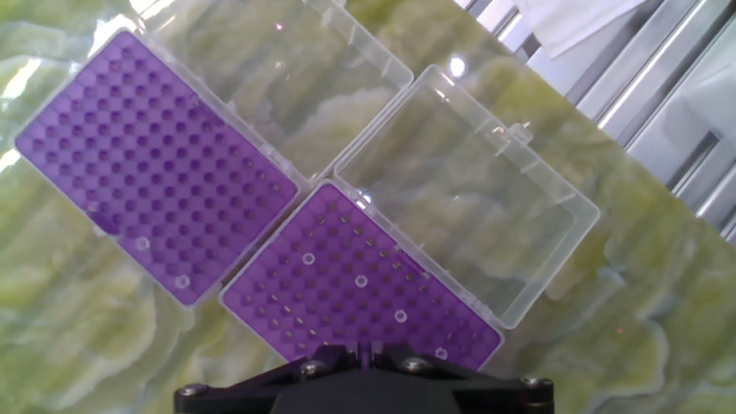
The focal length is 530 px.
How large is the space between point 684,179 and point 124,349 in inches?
13.24

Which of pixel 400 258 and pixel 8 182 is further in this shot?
pixel 8 182

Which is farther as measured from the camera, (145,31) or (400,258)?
(145,31)

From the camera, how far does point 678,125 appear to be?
1.032 ft

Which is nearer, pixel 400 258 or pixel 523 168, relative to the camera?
pixel 400 258

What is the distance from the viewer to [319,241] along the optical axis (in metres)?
0.260

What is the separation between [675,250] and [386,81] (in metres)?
0.195

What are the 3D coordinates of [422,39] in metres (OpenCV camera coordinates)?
(0.032, -0.098, 0.311)

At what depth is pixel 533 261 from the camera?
307 millimetres

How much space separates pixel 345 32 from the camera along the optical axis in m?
0.309

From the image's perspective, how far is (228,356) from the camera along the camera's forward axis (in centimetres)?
30.1

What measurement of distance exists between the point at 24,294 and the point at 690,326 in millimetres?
379

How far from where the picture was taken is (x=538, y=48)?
1.028 feet

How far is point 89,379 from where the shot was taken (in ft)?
0.981

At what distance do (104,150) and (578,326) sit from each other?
27.0cm

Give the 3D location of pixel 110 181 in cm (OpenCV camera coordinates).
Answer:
(-12.4, -1.3, 26.0)

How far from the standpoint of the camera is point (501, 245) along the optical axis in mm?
306

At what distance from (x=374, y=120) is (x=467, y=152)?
0.187 ft

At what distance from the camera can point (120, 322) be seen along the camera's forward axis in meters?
0.301

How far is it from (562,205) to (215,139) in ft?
0.641

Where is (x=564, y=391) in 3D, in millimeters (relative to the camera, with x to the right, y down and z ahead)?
(112, 105, 305)
